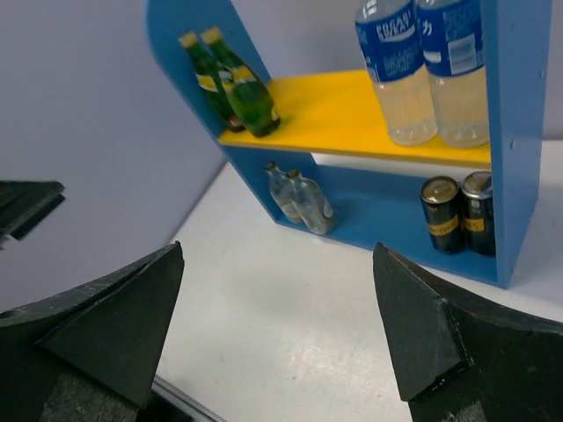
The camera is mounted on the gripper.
L/R offset from the jaws to the bottle at pixel (385, 25) (inches; use signs: + is right):
3.6
the yellow board at pixel (329, 110) forward distance from tips along the gripper's pointing direction (inches):
14.9
L/R offset from the jaws to the yellow board at pixel (329, 110) (inches; positive means right):
2.5
the bottle at pixel (385, 25) forward distance from tips along the gripper's pointing direction (inches):
9.8
